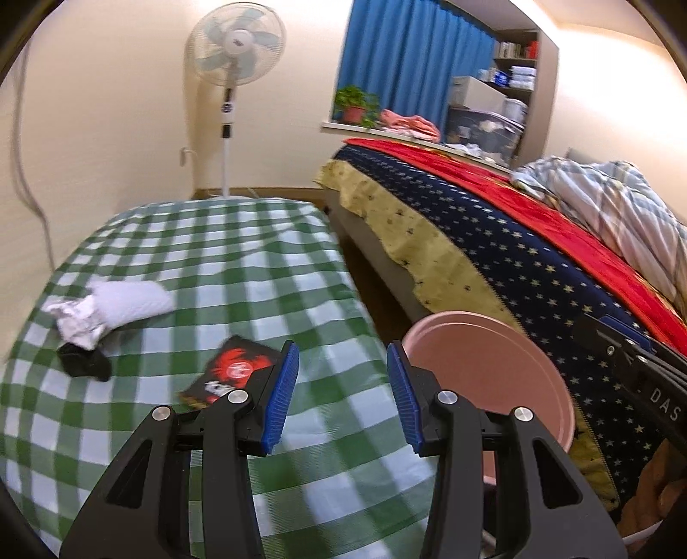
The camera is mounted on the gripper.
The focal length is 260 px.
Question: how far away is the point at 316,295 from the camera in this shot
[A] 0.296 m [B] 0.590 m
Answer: A

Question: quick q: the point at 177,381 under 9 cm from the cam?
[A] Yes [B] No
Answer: B

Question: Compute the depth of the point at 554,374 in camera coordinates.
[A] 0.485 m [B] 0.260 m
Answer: B

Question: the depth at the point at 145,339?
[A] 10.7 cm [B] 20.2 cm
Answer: B

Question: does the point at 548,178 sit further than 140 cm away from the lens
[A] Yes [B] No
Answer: B

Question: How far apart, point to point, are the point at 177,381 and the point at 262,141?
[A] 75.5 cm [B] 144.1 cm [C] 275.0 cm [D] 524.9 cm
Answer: B

